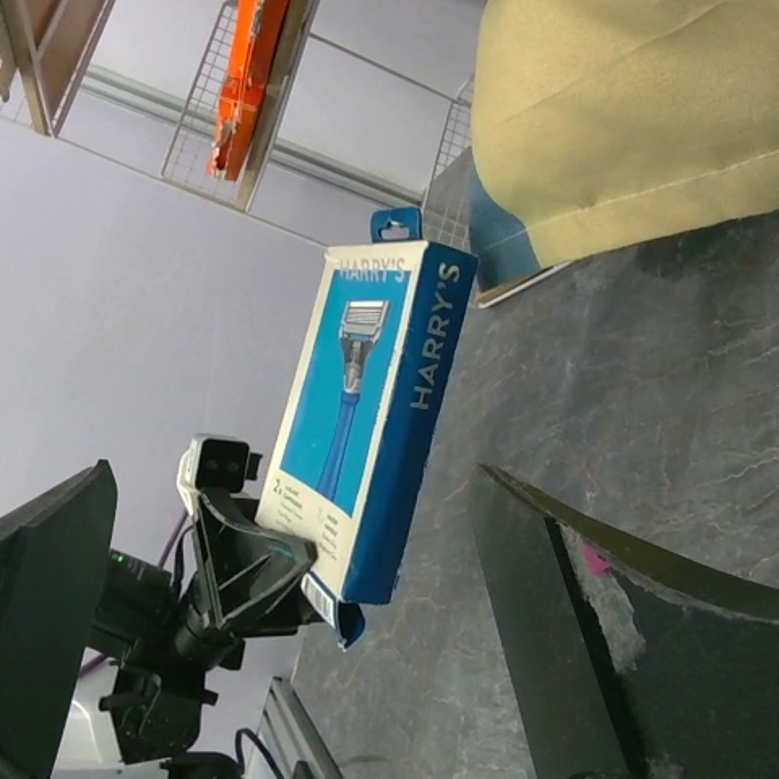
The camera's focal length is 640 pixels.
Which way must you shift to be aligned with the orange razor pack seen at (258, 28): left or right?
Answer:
Left, I think.
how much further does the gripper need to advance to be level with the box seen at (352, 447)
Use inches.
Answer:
Approx. 4.6 inches.
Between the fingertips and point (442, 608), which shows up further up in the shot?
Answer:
The fingertips are further up in the shot.
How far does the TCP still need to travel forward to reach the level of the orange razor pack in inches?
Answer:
That'd be 10.3 inches.
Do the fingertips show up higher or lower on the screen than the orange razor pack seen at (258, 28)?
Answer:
In the picture, the fingertips appear lower than the orange razor pack seen at (258, 28).
